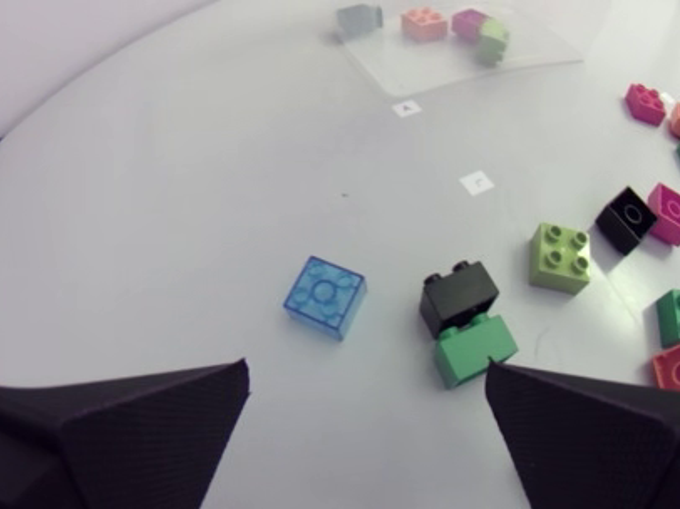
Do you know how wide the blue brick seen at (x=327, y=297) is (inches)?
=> Approx. 1.3 in.
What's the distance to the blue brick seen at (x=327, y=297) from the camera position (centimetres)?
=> Approx. 18.6 cm.
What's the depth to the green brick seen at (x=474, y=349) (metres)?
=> Approx. 0.158 m.
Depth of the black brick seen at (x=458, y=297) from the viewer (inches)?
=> Approx. 6.6 in.
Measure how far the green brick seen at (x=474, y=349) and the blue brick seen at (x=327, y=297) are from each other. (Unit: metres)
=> Approx. 0.075 m.
